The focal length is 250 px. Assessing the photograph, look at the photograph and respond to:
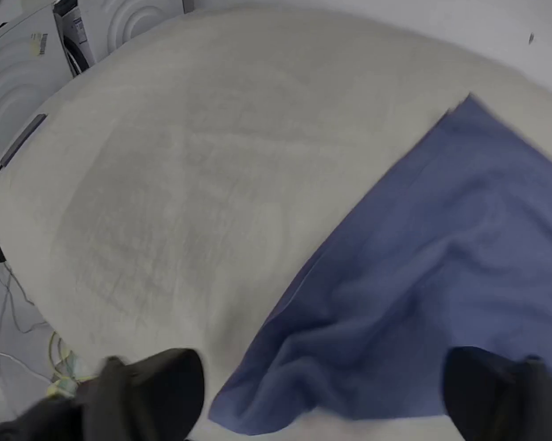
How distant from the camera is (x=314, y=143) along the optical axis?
0.244m

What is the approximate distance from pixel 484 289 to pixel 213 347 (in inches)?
8.21

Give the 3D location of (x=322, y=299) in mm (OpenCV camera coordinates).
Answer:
(29, 51, 156)

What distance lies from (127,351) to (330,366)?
0.142 m

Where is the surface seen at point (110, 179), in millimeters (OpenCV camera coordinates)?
(-186, -46, 245)

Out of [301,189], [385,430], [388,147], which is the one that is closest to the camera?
[385,430]

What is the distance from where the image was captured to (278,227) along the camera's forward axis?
0.632 feet

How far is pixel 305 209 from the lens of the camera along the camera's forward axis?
0.201 m

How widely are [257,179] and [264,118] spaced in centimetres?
9.6

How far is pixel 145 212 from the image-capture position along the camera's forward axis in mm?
213

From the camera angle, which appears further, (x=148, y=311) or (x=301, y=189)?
(x=301, y=189)

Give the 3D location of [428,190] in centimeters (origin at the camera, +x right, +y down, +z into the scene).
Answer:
(13.7, -2.9, 19.8)

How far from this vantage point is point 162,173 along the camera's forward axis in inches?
9.39

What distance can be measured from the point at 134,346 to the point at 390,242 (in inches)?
8.03

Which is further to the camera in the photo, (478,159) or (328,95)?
(328,95)

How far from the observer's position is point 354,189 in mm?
209

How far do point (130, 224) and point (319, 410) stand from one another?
0.208 meters

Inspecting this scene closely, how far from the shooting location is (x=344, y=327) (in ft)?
0.454

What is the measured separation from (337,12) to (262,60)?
70.9 centimetres

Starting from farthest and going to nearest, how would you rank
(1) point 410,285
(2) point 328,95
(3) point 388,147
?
1. (2) point 328,95
2. (3) point 388,147
3. (1) point 410,285

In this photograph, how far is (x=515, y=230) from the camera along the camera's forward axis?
0.169 m

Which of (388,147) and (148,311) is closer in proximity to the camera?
(148,311)

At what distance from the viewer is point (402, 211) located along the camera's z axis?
0.187 metres
